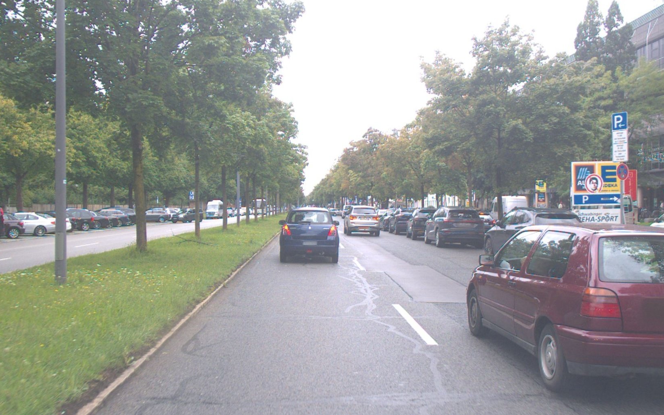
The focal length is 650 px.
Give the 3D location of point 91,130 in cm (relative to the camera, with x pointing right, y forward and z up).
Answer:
(-2043, 5535, 623)

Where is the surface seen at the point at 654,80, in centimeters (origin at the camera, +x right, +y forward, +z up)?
(2450, 5017, 917)

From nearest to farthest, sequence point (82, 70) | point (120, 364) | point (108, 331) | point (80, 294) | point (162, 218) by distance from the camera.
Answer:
1. point (120, 364)
2. point (108, 331)
3. point (80, 294)
4. point (82, 70)
5. point (162, 218)

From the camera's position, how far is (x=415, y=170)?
153 ft

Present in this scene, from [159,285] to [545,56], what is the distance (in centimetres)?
2270

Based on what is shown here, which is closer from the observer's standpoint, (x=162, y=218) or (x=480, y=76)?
(x=480, y=76)

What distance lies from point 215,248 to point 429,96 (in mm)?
12020

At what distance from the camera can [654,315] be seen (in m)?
4.53

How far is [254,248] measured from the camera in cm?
2135

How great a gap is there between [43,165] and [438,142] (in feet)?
107

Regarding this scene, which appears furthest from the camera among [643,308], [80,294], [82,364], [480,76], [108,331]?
[480,76]

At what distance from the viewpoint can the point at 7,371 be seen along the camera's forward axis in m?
5.04

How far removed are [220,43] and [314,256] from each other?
259 inches

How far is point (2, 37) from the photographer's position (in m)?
14.2

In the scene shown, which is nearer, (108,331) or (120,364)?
(120,364)

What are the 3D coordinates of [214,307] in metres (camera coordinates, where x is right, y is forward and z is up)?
(-1.78, 9.91, -1.45)

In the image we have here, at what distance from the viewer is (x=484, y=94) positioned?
1003 inches

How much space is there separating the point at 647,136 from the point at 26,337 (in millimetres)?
54319

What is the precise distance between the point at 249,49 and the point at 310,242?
16.6ft

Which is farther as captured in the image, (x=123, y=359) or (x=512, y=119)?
(x=512, y=119)

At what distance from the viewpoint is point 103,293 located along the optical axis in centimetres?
998

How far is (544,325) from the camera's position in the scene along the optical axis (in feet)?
19.3

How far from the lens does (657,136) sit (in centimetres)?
5271
